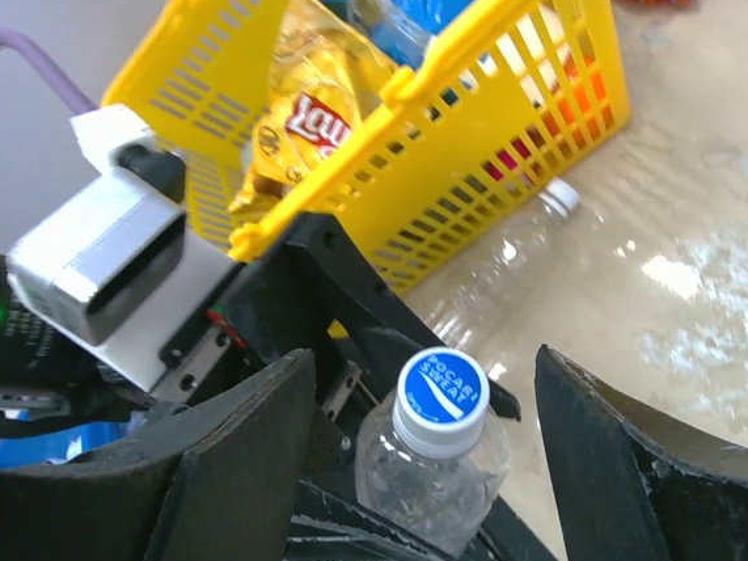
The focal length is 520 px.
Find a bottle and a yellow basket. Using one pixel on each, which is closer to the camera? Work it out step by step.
Bottle: at (432, 450), depth ≈ 16.9 cm
Yellow basket: at (459, 146), depth ≈ 38.2 cm
Compare the depths: 16.9 < 38.2
Closer to the camera: bottle
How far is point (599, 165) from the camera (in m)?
0.476
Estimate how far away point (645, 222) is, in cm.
44.2
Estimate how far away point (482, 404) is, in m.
0.162
